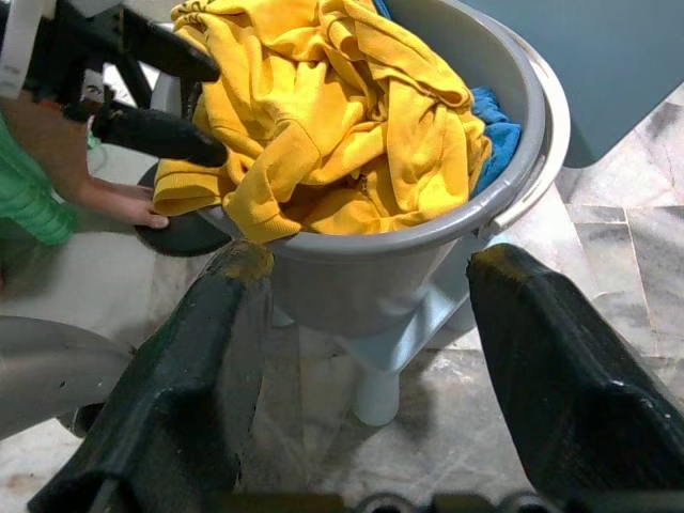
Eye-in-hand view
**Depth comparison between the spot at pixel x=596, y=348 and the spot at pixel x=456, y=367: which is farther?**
the spot at pixel x=456, y=367

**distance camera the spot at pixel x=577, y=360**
6.1 cm

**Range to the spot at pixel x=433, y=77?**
33.1 cm

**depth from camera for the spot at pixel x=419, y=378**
82.6 cm

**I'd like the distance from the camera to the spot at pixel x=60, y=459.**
79.4 cm

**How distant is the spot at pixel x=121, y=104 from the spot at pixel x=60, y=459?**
82.6 cm

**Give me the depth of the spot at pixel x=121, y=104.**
22.6 cm

